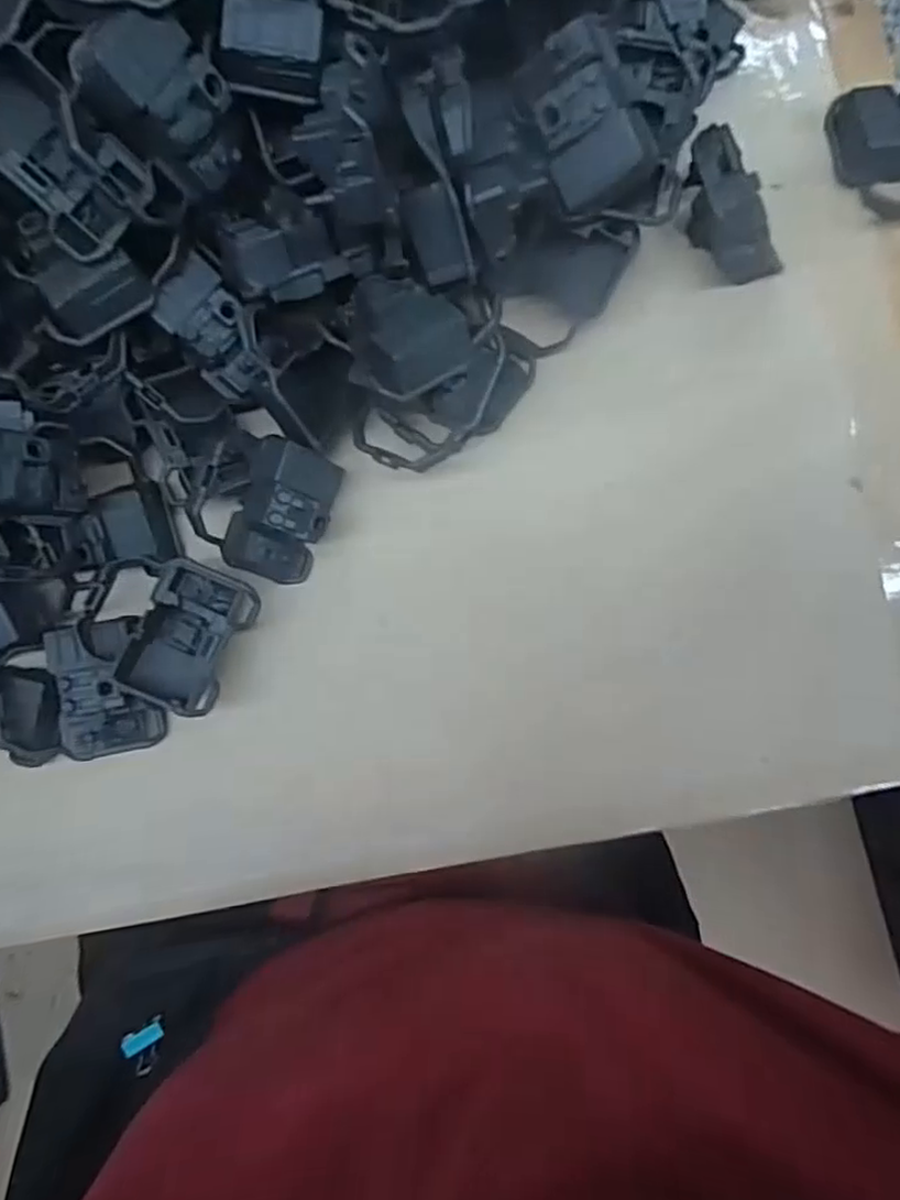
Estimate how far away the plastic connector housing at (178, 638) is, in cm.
36.4
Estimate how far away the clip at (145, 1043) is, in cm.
36.8
